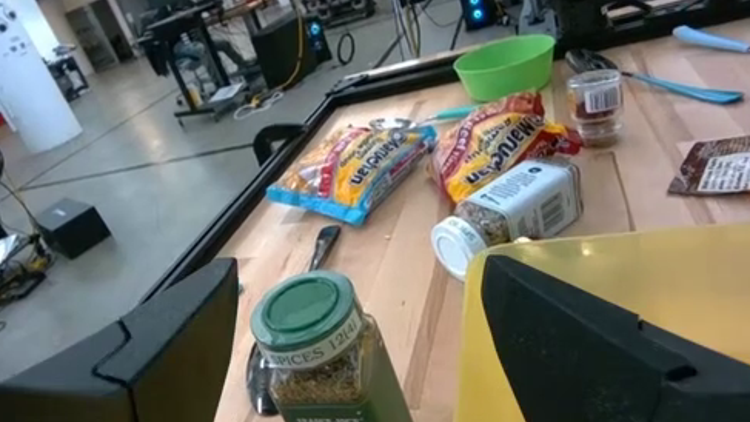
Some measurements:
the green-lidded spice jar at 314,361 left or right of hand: left
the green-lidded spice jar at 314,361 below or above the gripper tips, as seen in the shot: below
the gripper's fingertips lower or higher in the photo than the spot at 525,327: higher
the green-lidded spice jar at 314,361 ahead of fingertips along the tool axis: 7 cm
